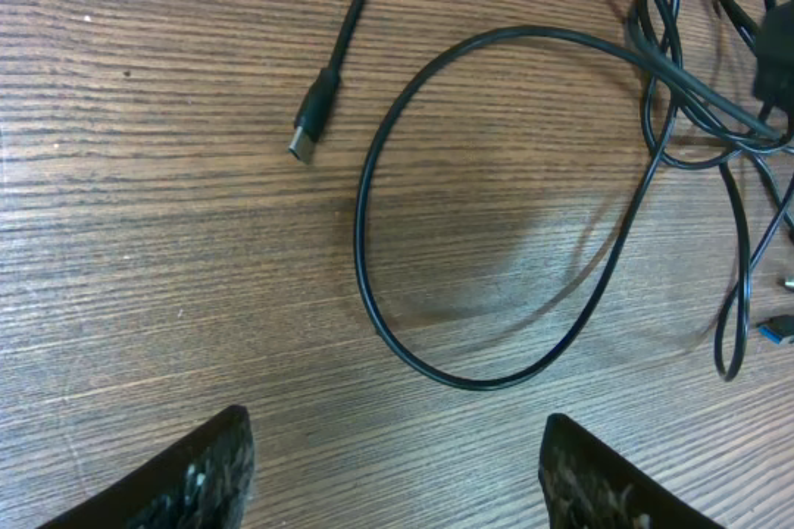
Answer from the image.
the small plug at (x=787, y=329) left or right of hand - right
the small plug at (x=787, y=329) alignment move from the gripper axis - 21.7 cm to the right, 7.8 cm down
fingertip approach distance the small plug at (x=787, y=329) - 15.4 cm
